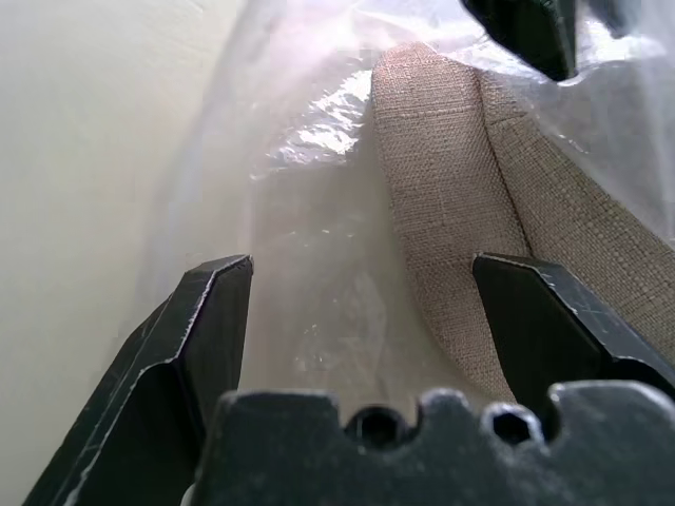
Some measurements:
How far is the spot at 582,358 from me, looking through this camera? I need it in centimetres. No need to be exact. 6
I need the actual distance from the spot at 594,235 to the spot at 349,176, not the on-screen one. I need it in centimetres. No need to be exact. 7
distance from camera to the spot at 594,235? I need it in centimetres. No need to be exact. 10
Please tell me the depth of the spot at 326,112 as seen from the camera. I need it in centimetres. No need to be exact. 13
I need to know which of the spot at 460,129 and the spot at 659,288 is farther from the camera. spot at 460,129
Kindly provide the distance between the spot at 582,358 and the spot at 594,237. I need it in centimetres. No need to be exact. 4
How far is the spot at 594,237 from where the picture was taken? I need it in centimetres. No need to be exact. 10
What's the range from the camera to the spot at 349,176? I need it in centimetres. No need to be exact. 13
